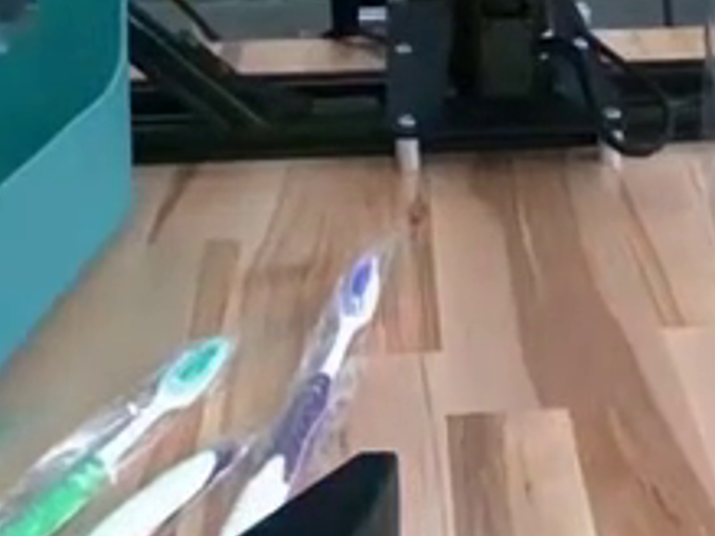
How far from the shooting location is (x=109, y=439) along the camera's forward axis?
0.376 m

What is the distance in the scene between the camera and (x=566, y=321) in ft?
1.386

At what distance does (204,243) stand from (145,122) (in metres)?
0.112

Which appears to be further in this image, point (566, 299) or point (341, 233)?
point (341, 233)

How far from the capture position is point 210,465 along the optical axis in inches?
14.23

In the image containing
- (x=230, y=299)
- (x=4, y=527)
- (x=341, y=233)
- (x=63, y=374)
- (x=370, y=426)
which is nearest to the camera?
(x=4, y=527)

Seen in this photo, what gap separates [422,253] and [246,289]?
79mm

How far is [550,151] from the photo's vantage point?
21.97 inches

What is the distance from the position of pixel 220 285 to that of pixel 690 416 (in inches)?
8.21

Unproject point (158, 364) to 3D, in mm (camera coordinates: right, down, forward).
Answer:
(-74, 37, 419)

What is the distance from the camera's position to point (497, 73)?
0.558 meters

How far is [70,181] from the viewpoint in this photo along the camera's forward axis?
442 millimetres

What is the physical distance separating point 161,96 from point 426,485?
0.318m

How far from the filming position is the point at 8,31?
0.519 metres

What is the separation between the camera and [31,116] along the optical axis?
538 mm

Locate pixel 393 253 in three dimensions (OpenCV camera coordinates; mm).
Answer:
(18, -6, 479)

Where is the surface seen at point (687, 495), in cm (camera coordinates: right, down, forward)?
(10.8, 7.4, 33.2)

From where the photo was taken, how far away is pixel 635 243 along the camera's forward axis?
472mm

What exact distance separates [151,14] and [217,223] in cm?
12.0

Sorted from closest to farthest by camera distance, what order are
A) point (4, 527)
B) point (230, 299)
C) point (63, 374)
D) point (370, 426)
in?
point (4, 527)
point (370, 426)
point (63, 374)
point (230, 299)

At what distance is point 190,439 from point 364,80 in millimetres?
285

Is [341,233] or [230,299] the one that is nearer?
[230,299]

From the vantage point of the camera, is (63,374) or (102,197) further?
(102,197)
